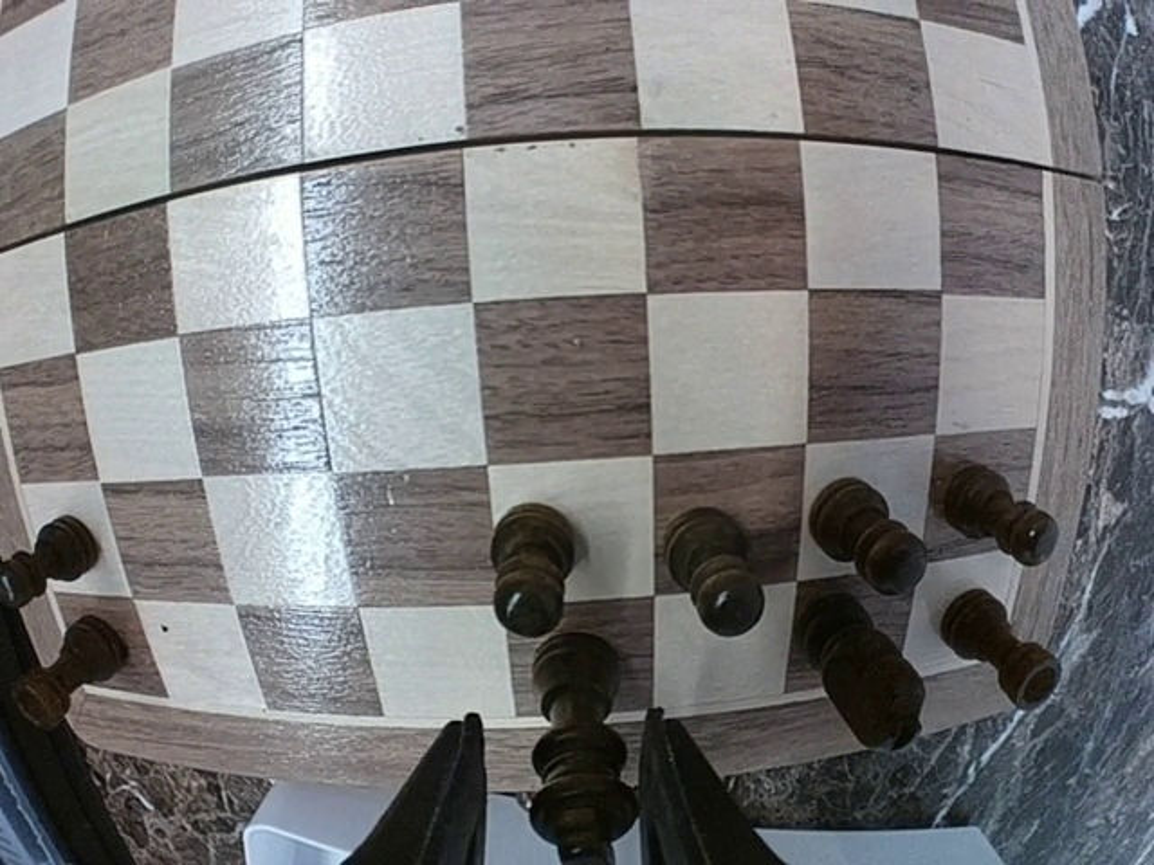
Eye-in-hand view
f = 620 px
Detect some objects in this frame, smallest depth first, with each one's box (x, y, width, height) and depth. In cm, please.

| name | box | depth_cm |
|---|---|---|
| dark wooden chess piece | [530, 633, 108, 230] | 7.8 |
| dark wooden chess piece | [799, 593, 126, 158] | 9.1 |
| dark wooden chess piece | [490, 505, 85, 133] | 10.3 |
| dark wooden chess piece | [664, 508, 101, 128] | 10.4 |
| dark wooden chess piece | [810, 478, 119, 117] | 10.6 |
| dark wooden chess piece | [943, 465, 117, 101] | 10.8 |
| dark wooden chess piece | [0, 515, 99, 94] | 10.9 |
| wooden chessboard | [0, 2, 1104, 786] | 11.1 |
| dark wooden chess piece | [941, 589, 121, 121] | 11.5 |
| dark wooden chess piece | [13, 616, 115, 114] | 11.6 |

